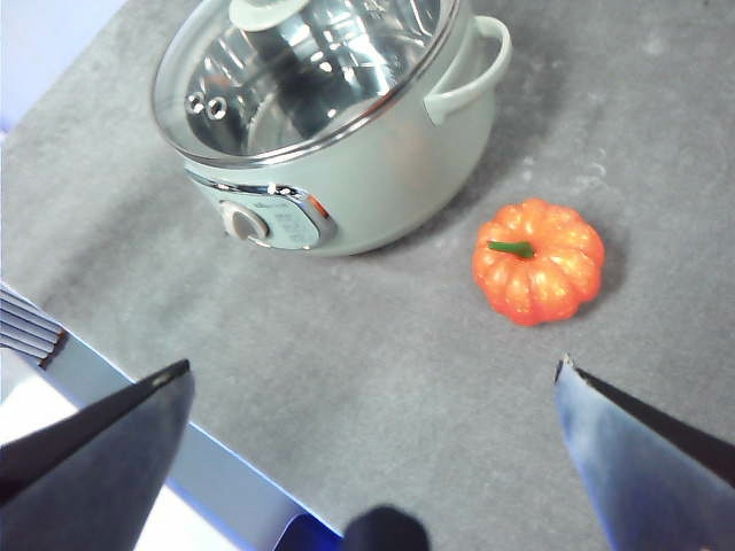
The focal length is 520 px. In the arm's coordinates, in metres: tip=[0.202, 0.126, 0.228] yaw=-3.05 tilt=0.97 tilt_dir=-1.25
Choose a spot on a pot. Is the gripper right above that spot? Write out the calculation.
Pot: pixel (365, 86)
Spot straight below the gripper: (485, 505)
Offset right in the picture ≈ -0.069 m
Offset up in the picture ≈ 0.353 m
Picture right, in the arm's axes = (cos(yaw), sin(yaw)) = (cos(-3.05), sin(-3.05)) = (-0.996, -0.091)
Picture up, in the arm's axes = (-sin(yaw), cos(yaw)) = (0.091, -0.996)
Move = offset right · picture right + offset up · picture up = -0.069 · (-0.996, -0.091) + 0.353 · (0.091, -0.996) = (0.101, -0.345) m
Goal = tip + move = (0.202, 0.126) + (0.101, -0.345) = (0.303, -0.219) m
Distance to move = √(0.101² + (-0.345)²) = 0.359 m
Lined up (within 0.02 m)? 0.359 ≥ 0.02, so no
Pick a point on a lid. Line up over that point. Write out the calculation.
Lid: pixel (244, 98)
Spot straight below the gripper: (485, 505)
Offset right in the picture ≈ -0.173 m
Offset up in the picture ≈ 0.334 m
Picture right, in the arm's axes = (cos(yaw), sin(yaw)) = (cos(-3.05), sin(-3.05)) = (-0.996, -0.091)
Picture up, in the arm's axes = (-sin(yaw), cos(yaw)) = (0.091, -0.996)
Move = offset right · picture right + offset up · picture up = -0.173 · (-0.996, -0.091) + 0.334 · (0.091, -0.996) = (0.203, -0.317) m
Goal = tip + move = (0.202, 0.126) + (0.203, -0.317) = (0.405, -0.191) m
Distance to move = √(0.203² + (-0.317)²) = 0.376 m
Lined up before the move (within 0.02 m)? 0.376 ≥ 0.02, so no
